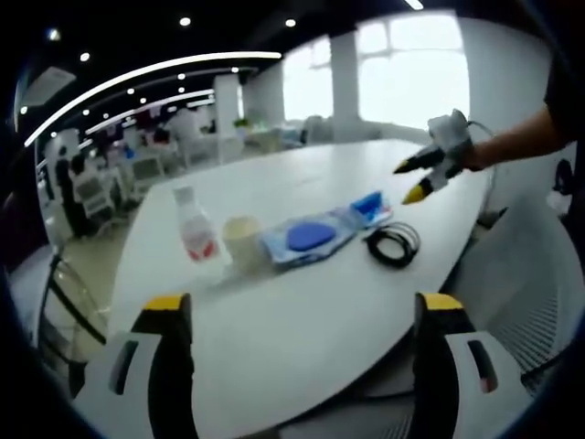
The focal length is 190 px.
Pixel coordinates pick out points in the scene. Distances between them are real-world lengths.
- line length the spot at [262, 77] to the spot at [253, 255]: 5.78 m
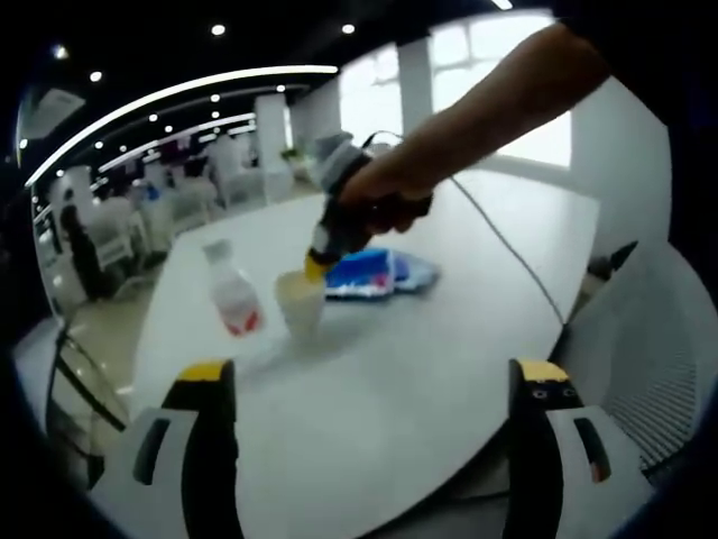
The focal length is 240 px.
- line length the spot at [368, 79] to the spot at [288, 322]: 4.40 m
